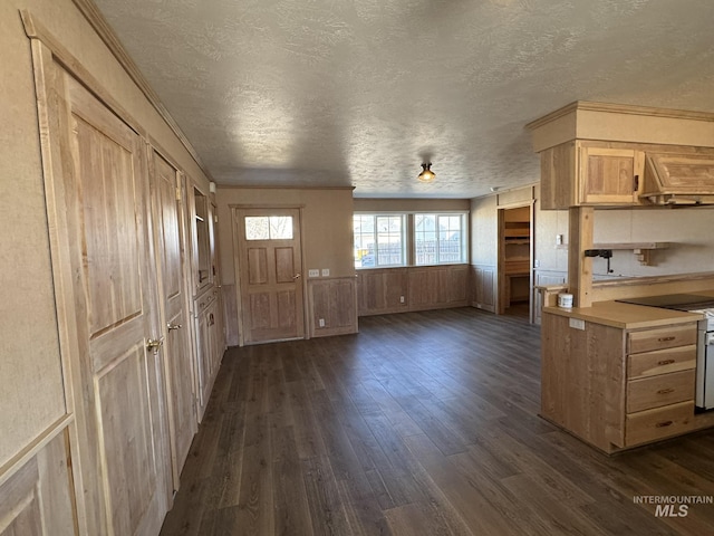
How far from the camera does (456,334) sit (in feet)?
17.9

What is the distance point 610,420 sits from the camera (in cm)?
227

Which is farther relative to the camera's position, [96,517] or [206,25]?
[206,25]

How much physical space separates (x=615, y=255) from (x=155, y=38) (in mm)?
5477

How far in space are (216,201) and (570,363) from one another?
474 cm

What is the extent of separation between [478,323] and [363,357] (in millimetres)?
2653

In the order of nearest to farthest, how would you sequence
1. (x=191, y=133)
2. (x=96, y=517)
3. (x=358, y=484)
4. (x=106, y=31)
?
1. (x=96, y=517)
2. (x=106, y=31)
3. (x=358, y=484)
4. (x=191, y=133)

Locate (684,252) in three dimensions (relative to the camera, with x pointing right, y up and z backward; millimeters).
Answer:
(3653, 168, -3787)

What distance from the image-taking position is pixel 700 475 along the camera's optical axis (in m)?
2.07

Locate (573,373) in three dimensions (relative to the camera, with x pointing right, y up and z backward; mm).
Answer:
(1615, -785, -2527)

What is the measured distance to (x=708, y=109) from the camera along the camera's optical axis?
8.49 feet

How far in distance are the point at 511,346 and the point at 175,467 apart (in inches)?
165

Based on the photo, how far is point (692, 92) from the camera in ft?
7.36

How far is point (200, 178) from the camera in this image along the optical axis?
373 cm

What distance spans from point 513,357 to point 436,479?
2.62 meters

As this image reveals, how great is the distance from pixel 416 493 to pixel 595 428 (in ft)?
4.51

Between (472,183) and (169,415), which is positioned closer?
(169,415)

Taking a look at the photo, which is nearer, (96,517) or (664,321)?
(96,517)

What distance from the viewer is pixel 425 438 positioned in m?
2.57

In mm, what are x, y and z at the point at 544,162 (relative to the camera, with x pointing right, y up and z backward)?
(1502, 842, -2713)

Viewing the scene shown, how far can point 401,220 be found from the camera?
7.24 m

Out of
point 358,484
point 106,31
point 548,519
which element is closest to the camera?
point 106,31

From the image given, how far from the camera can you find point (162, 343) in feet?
6.50
